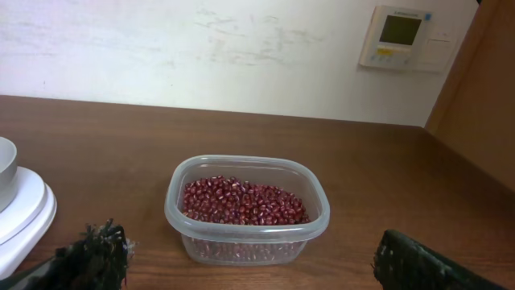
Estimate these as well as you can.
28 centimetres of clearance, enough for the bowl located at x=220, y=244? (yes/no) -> Yes.
